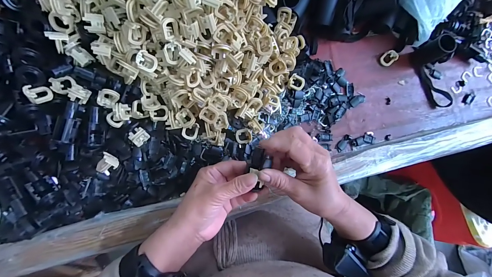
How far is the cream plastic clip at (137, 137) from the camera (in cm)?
30.8
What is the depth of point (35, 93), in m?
0.274
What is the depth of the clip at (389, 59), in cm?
40.2
